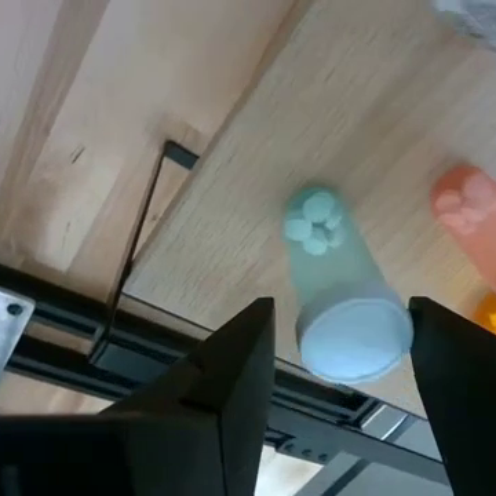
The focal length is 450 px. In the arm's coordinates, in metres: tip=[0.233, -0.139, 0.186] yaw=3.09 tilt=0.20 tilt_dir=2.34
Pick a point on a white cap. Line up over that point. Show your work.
White cap: at (354, 321)
Spot straight below the gripper: (352, 322)
Offset right in the picture: about -0.001 m
Offset up in the picture: about 0.005 m
Picture right, in the arm's axes = (cos(yaw), sin(yaw)) = (cos(3.09), sin(3.09)) = (-0.999, 0.052)
Picture up, in the arm's axes = (-sin(yaw), cos(yaw)) = (-0.052, -0.999)
Move = offset right * picture right + offset up * picture up = -0.001 * (-0.999, 0.052) + 0.005 * (-0.052, -0.999) = (0.001, -0.005) m
Goal = tip + move = (0.233, -0.139) + (0.001, -0.005) = (0.234, -0.144) m
Length of the move = sqrt(0.001^2 + (-0.005)^2) = 0.005 m
Lined up already (within 0.02 m)? 0.005 < 0.02, so yes
